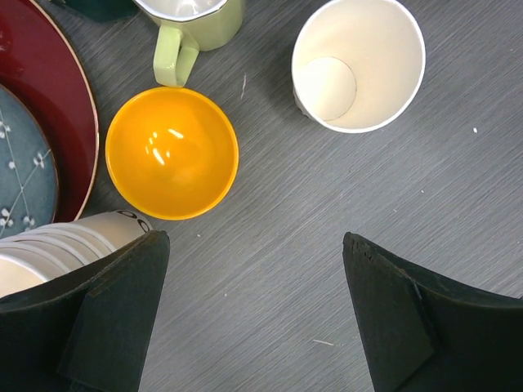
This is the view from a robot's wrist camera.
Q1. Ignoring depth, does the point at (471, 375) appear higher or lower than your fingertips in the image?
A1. lower

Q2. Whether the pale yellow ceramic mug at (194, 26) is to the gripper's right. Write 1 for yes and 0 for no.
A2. 0

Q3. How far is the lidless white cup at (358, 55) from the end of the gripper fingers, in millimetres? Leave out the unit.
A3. 209

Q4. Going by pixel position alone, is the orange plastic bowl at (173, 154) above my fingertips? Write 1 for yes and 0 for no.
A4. 1

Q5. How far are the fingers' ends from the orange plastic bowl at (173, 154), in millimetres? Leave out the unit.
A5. 181

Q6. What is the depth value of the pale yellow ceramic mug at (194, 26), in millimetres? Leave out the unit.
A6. 212

